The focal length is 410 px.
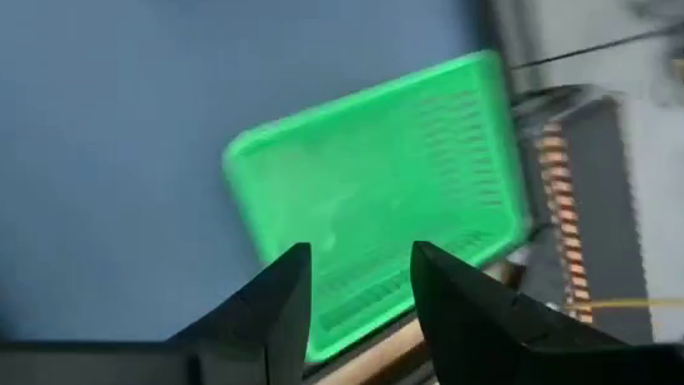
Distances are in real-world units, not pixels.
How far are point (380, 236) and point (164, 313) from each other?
0.143 meters

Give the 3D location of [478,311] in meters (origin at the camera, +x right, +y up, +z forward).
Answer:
(0.023, -0.020, 0.071)

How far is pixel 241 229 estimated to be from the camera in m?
0.236

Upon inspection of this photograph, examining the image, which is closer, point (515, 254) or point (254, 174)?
point (254, 174)

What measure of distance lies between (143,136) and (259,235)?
0.277 feet

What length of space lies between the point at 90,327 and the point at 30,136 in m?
0.100

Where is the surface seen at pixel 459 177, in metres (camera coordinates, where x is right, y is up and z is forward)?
(0.087, 0.011, 0.307)

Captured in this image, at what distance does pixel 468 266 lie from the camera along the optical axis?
0.089 m

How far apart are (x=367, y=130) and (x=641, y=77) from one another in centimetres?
31.7

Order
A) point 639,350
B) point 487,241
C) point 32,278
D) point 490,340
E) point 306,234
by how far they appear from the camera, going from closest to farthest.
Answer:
point 639,350
point 490,340
point 32,278
point 306,234
point 487,241

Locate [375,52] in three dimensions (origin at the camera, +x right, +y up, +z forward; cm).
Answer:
(2.1, 9.0, 26.2)

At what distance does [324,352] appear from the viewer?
253mm

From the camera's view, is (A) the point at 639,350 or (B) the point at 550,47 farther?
(B) the point at 550,47

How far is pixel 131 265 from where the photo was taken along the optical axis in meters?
0.210

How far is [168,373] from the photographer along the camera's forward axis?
35 millimetres

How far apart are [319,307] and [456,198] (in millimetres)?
129

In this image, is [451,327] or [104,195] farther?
[104,195]

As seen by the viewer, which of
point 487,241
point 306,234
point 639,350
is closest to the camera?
point 639,350

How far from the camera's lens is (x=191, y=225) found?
0.728 feet

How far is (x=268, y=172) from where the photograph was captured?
0.782 ft

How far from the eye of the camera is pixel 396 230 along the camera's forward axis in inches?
11.30

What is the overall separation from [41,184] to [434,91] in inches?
9.49

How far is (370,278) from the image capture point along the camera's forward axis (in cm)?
28.1
